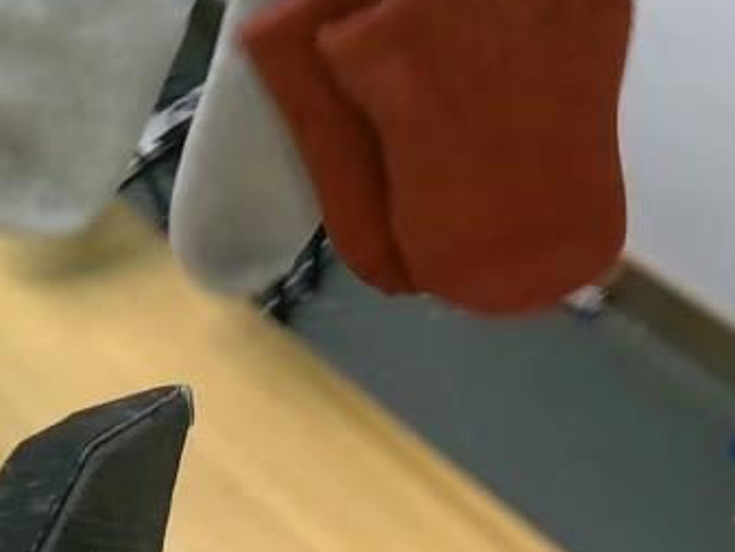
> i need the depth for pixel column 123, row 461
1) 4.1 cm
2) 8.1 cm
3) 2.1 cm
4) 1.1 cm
2)
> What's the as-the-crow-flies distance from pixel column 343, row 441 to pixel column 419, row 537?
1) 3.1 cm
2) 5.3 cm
2)
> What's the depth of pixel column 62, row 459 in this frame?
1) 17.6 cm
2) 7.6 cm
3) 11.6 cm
2)
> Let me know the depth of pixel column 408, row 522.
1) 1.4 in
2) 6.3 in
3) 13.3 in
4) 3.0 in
3)
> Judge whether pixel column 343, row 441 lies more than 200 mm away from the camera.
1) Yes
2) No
1)
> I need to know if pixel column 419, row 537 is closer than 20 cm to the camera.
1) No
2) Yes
1)
